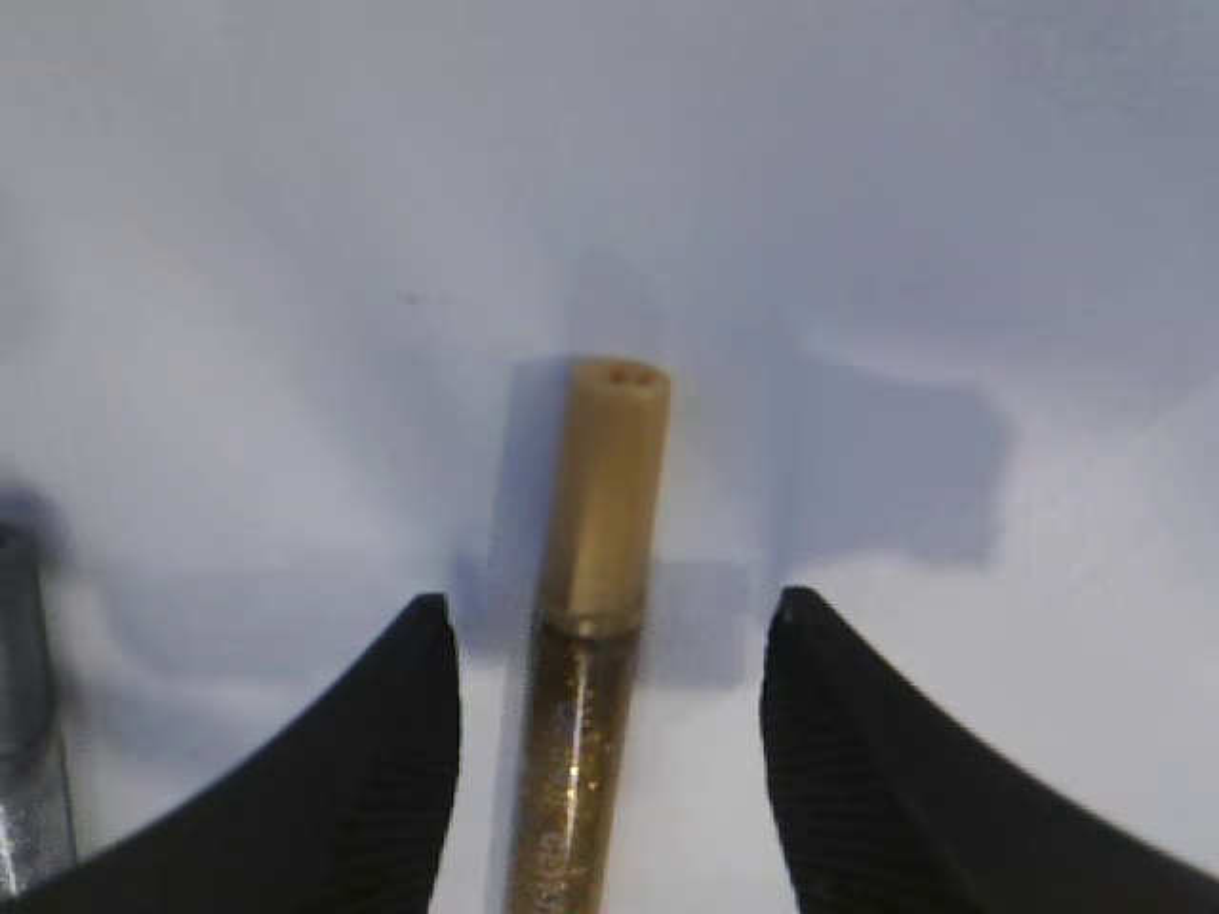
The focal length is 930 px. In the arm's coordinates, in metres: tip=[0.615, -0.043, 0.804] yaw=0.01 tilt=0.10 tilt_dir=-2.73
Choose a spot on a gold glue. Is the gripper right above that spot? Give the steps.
Gold glue: pixel (595, 631)
Spot straight below the gripper: (604, 617)
Offset right in the image: about -0.001 m
Offset up in the image: about 0.003 m
Image right, in the arm's axes = (cos(yaw), sin(yaw)) = (cos(0.01), sin(0.01)) = (1.000, 0.010)
Image up, in the arm's axes = (-sin(yaw), cos(yaw)) = (-0.010, 1.000)
Move = offset right * image right + offset up * image up = -0.001 * (1.000, 0.010) + 0.003 * (-0.010, 1.000) = (-0.001, 0.003) m
Target = tip + move = (0.615, -0.043) + (-0.001, 0.003) = (0.614, -0.040) m
Length of the move = sqrt((-0.001)^2 + 0.003^2) = 0.003 m
Lined up (within 0.02 m)? 0.003 < 0.02, so yes
